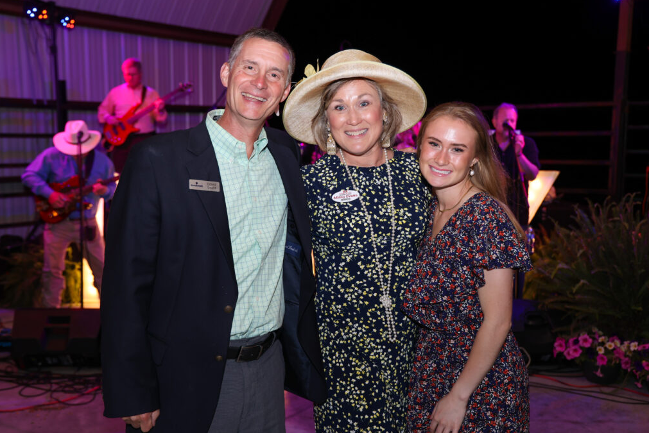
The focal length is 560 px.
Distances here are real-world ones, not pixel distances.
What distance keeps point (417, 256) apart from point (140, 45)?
8615 millimetres

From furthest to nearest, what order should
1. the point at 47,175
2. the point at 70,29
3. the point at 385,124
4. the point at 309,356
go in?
the point at 70,29 > the point at 47,175 > the point at 385,124 > the point at 309,356

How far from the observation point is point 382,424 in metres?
2.18

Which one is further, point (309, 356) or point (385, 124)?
point (385, 124)

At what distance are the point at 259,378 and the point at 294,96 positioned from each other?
1235mm

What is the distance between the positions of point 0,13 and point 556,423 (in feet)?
26.6

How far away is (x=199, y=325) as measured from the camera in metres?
1.76

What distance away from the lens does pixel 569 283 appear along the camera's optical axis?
14.8ft

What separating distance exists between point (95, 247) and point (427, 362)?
4740 mm

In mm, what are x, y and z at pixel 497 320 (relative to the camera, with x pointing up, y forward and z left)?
(-344, 1869, -572)

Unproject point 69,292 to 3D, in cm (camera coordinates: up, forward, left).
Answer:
(-84, 623, 282)

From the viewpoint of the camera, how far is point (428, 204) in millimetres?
2361

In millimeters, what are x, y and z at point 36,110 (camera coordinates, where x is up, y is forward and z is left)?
(1537, 8199, 4183)

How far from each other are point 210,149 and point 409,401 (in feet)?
3.89

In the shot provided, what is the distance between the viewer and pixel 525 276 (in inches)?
225

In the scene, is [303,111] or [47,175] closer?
[303,111]

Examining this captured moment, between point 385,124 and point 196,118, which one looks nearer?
point 385,124

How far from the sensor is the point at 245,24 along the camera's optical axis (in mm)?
10857

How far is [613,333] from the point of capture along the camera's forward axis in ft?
13.9

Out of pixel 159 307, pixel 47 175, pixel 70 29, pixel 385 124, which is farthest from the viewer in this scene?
pixel 70 29

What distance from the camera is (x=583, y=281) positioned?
13.6 feet

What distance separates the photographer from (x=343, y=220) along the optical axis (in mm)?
2242

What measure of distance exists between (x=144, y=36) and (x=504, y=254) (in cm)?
905
